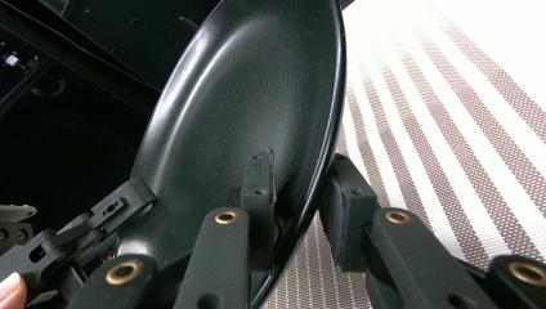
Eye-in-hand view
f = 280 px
Let me know the depth of the dish seen at (245, 116). No need to be exact. Answer: Around 181 mm.
Please identify which of the point at (456, 77) and the point at (52, 139) is nearest the camera. Answer: The closer one is the point at (456, 77).
Compare the depth of the point at (426, 198) and the point at (110, 179); which is closer to the camera? Answer: It's the point at (426, 198).
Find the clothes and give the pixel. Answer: I can't tell, because I don't see any clothes.
